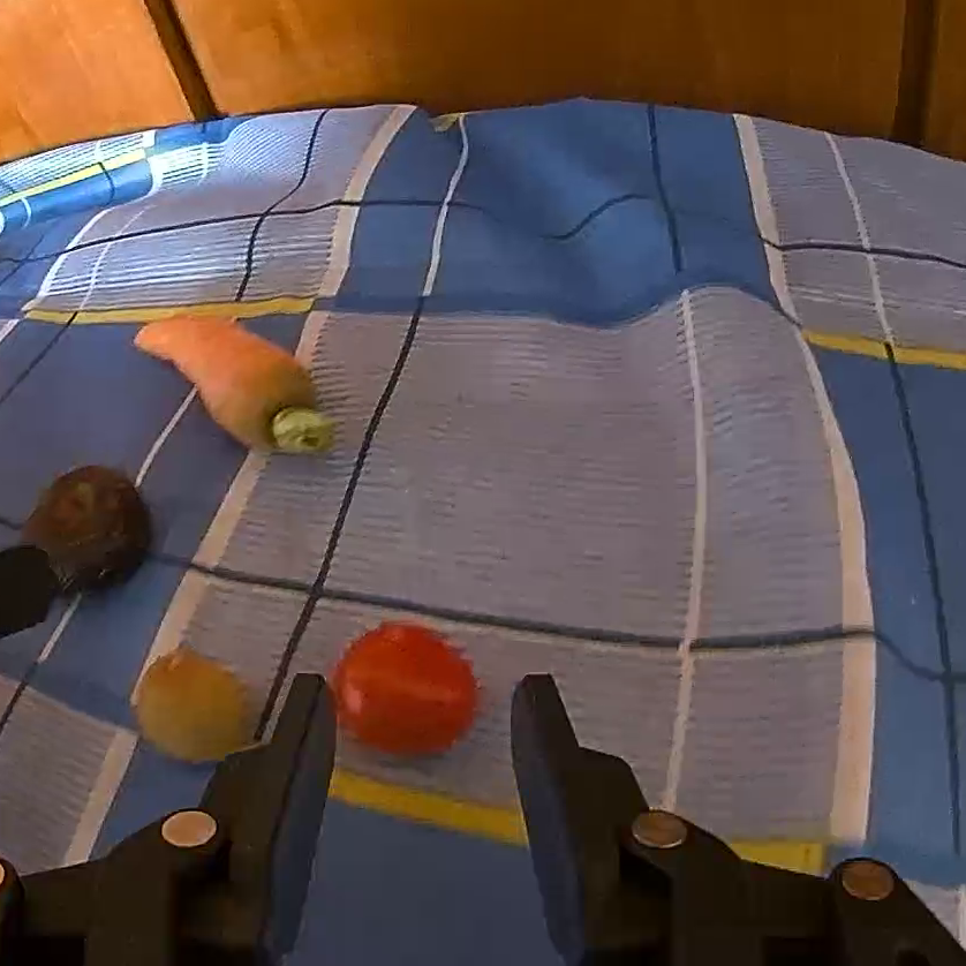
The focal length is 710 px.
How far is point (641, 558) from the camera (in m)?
0.17
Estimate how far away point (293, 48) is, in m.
0.32
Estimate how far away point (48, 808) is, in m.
0.15
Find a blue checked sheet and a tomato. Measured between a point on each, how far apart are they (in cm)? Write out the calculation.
Blue checked sheet: at (913, 504), depth ≈ 15.7 cm
Tomato: at (401, 680), depth ≈ 14.1 cm
Offset in the image plane ≈ 14.0 cm
Depth offset = 15.7 - 14.1 = 1.6 cm
Total distance = √(offset in the image plane² + depth offset²) = √(14.0² + 1.6²) = 14.1 cm
